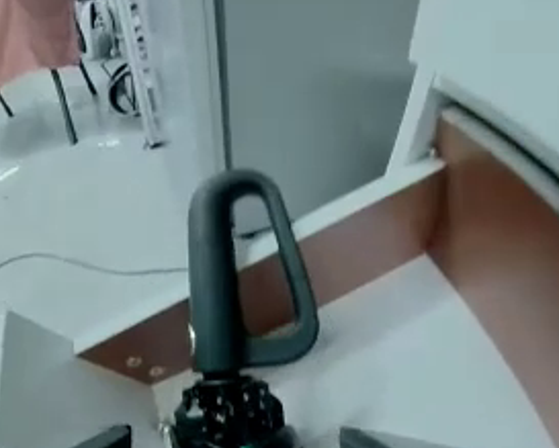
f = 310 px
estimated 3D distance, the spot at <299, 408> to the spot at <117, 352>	139 millimeters
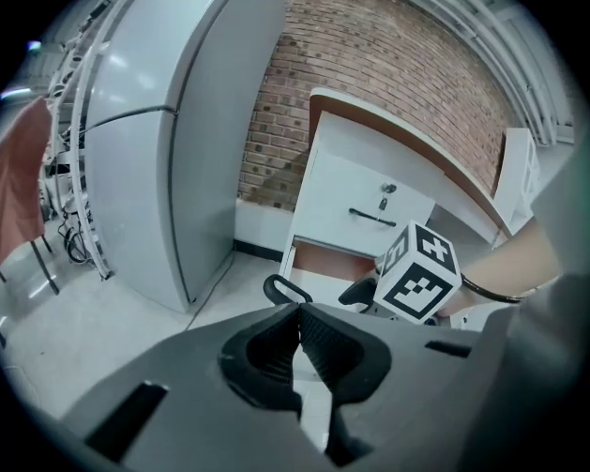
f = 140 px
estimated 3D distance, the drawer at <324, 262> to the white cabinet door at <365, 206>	202 millimeters
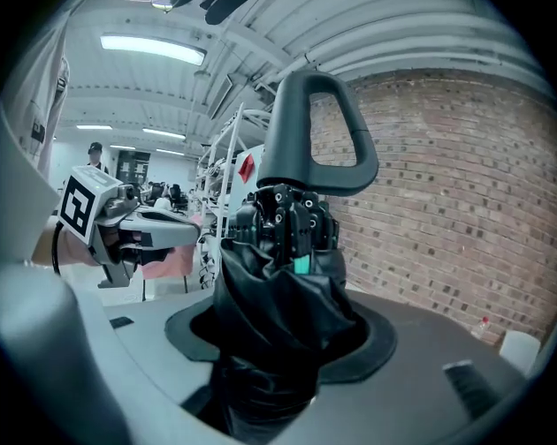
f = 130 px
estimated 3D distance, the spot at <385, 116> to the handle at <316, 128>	650 millimeters
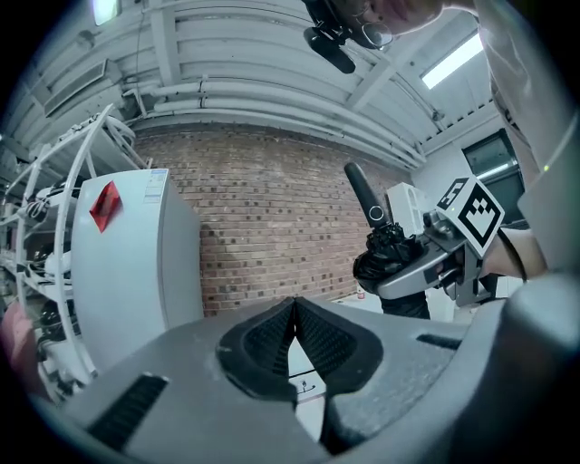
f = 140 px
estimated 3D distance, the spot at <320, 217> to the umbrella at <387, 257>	1144 millimeters
